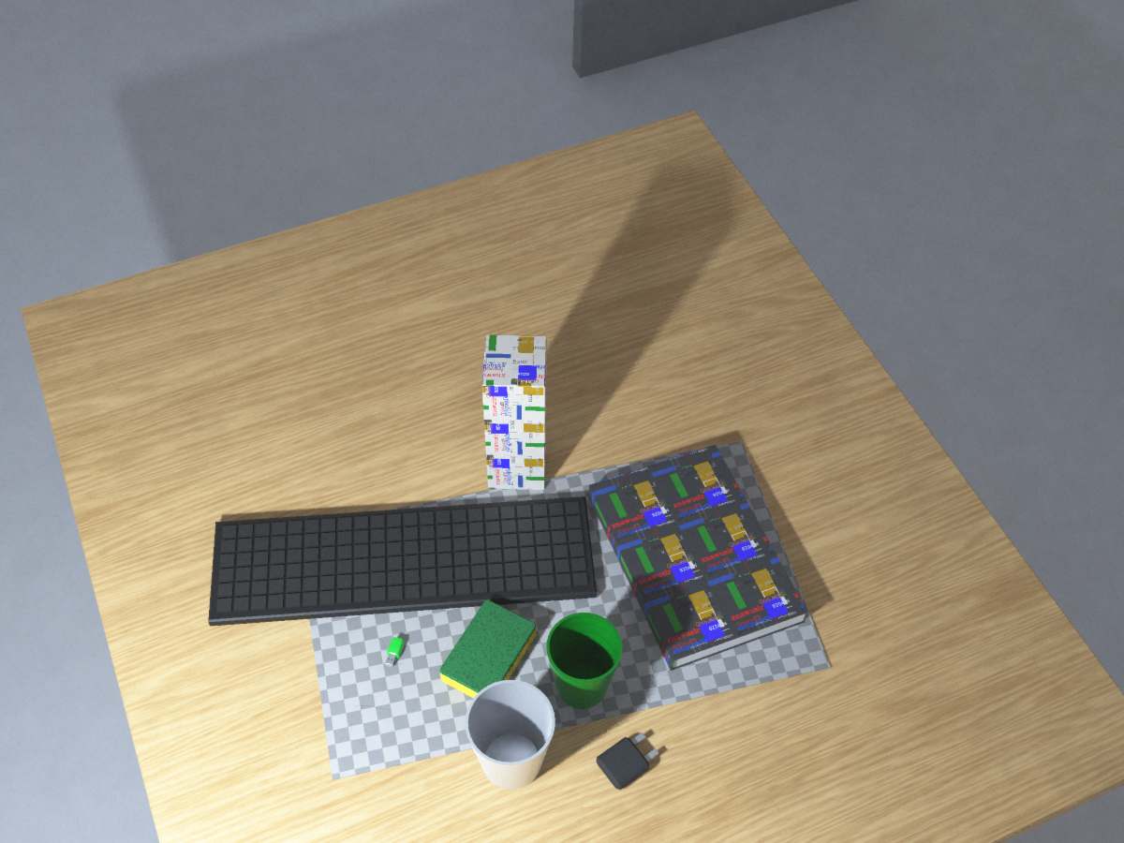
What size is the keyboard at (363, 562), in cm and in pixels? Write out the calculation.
Real size: about 43.1 cm
Opposite edges: (212, 574), (590, 546)
Apparent size = sqrt((590 - 212)^2 + (574 - 546)^2) = 379 px
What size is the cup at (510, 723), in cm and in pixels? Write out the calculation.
Real size: about 10.2 cm
Opposite edges: (490, 684), (536, 775)
Apparent size = sqrt((536 - 490)^2 + (775 - 684)^2) = 102 px
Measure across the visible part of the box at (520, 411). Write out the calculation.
Real size: about 6.8 cm
Opposite edges: (483, 411), (545, 412)
Apparent size = sqrt((545 - 483)^2 + (412 - 411)^2) = 62 px
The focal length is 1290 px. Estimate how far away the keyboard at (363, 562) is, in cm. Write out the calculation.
Depth = focal length * real size / apparent size = 1290 * 43.1 / 379 = 146.7 cm
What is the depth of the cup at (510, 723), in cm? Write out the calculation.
Depth = focal length * real size / apparent size = 1290 * 10.2 / 102 = 129.0 cm
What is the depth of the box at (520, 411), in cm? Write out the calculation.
Depth = focal length * real size / apparent size = 1290 * 6.8 / 62 = 141.5 cm
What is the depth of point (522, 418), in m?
1.437
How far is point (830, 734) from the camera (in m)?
1.386
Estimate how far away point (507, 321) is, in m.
1.712
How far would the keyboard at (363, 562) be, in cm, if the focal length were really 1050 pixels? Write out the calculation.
Depth = focal length * real size / apparent size = 1050 * 43.1 / 379 = 119.4 cm
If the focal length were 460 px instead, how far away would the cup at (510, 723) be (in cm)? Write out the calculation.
Depth = focal length * real size / apparent size = 460 * 10.2 / 102 = 46.0 cm
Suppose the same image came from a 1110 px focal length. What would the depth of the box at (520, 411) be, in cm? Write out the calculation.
Depth = focal length * real size / apparent size = 1110 * 6.8 / 62 = 121.7 cm
